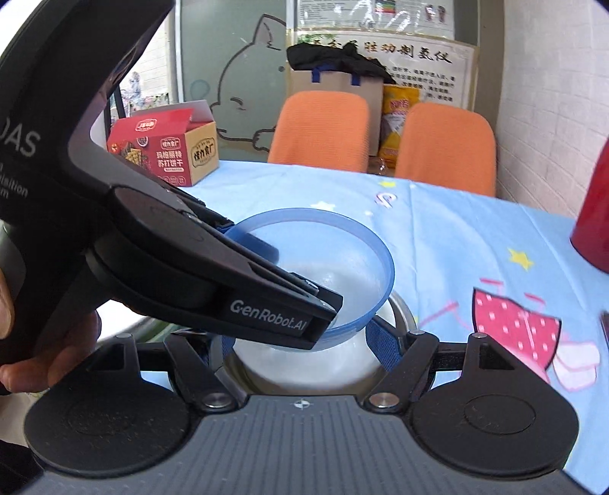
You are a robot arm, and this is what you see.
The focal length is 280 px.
What depth does the camera see pixel (395, 182) at in metres? Leave out the unit.
0.521

What depth does the camera see pixel (156, 68) at in metres? Leave out the unit.
1.487

What depth does the camera see pixel (378, 133) at in metres? Leave out the unit.
1.131

What depth does the camera see pixel (226, 194) at in metres? Leave out the unit.
0.474

What depth does the camera see pixel (219, 26) at in metres? Leave out the unit.
1.236

What depth does the camera see pixel (217, 71) at in metres? Leave out the unit.
1.406

How far into the scene is pixel (434, 293), counting from the camera in metres? Leave out the unit.
0.272

